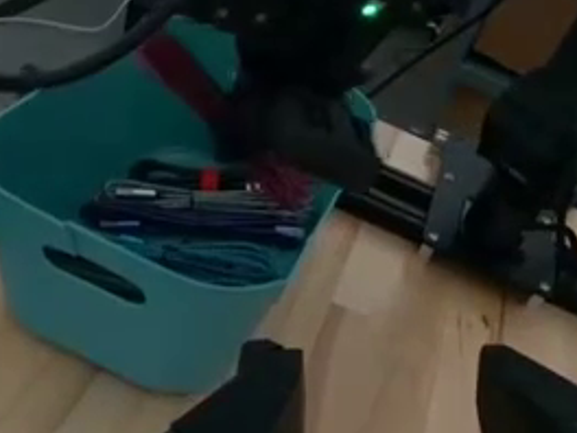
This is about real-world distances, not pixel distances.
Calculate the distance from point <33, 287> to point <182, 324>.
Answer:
9.2 cm.
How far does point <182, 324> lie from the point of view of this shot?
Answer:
38.5 cm.
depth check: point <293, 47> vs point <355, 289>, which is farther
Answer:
Point <355, 289>.
